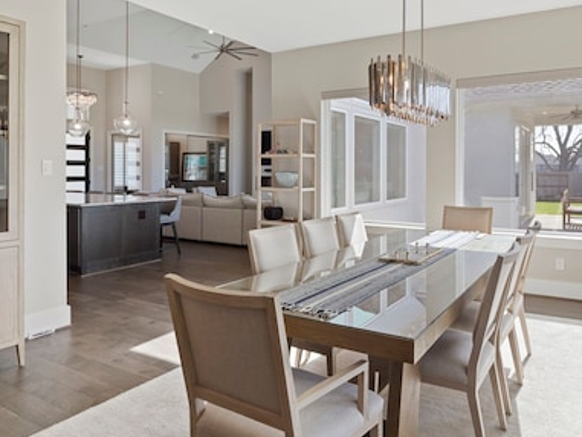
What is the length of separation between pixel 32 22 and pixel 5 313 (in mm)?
2056

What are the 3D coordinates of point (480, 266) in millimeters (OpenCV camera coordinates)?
(1054, 261, 2517)

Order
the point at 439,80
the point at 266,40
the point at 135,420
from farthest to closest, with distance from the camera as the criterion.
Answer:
1. the point at 266,40
2. the point at 439,80
3. the point at 135,420

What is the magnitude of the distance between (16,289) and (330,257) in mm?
1985

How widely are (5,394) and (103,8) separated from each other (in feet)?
22.3

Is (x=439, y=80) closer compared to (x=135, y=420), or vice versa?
(x=135, y=420)

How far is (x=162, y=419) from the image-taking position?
2.47m

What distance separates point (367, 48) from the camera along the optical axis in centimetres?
523

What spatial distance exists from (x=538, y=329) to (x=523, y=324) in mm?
732

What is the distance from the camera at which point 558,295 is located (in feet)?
14.2

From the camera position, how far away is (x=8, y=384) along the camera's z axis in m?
2.91

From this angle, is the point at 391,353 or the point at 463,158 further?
the point at 463,158

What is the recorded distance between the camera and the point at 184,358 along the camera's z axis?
1.57m

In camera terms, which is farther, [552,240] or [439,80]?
[552,240]

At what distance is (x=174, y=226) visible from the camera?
7.16m

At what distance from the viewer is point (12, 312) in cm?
309

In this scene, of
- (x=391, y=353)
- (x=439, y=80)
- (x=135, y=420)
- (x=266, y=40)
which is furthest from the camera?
(x=266, y=40)

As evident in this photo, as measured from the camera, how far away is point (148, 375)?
2998mm

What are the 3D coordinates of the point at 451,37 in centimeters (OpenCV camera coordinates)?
(172, -194, 467)

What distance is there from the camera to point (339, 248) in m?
3.33

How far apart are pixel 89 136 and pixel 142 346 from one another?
27.3 feet

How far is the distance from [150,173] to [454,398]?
8.92 meters

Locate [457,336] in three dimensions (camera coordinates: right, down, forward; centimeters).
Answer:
(80, 56, 221)
